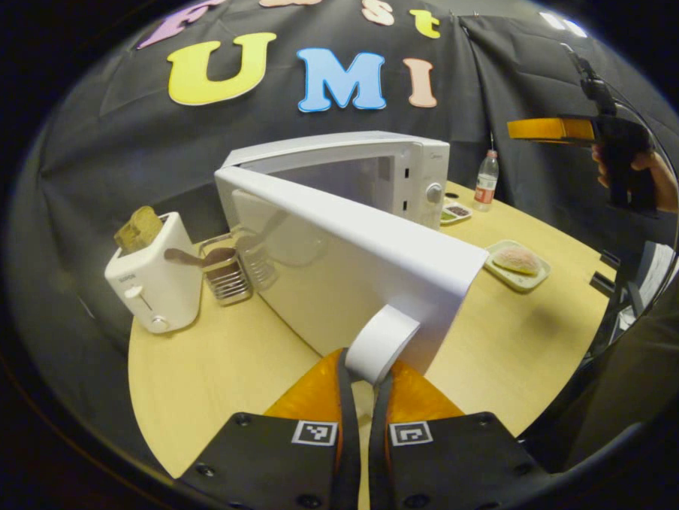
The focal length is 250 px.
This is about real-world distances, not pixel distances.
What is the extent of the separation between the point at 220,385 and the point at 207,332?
0.417ft

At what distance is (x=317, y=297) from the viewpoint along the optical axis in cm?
20.0

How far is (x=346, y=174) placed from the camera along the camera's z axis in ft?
1.74

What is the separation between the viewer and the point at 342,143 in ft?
1.16

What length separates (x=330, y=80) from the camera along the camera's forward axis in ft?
2.01

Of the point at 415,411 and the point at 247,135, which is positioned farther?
the point at 247,135

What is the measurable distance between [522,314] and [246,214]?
48.7 cm

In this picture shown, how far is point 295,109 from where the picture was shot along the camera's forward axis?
63.4 cm

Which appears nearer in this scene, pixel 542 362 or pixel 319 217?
pixel 319 217

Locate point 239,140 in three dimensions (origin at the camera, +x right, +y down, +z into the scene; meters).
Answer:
(-0.315, -0.391, 0.609)

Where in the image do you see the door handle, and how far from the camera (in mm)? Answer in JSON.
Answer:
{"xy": [380, 344], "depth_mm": 110}

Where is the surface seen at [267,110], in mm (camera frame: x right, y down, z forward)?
(-237, -502, 596)

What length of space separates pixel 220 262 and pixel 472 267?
0.39 metres

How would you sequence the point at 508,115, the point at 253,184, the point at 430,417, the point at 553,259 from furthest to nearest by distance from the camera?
the point at 508,115 > the point at 553,259 > the point at 253,184 > the point at 430,417

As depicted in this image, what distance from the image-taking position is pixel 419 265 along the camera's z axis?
4.02 inches

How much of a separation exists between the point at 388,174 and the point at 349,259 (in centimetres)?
38.7

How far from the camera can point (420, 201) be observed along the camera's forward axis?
0.48 metres

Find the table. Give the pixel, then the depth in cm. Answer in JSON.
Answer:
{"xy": [530, 332], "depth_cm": 30.5}

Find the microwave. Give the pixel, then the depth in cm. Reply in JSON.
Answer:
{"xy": [364, 171], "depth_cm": 53.2}

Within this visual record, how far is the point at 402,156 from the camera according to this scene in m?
0.42
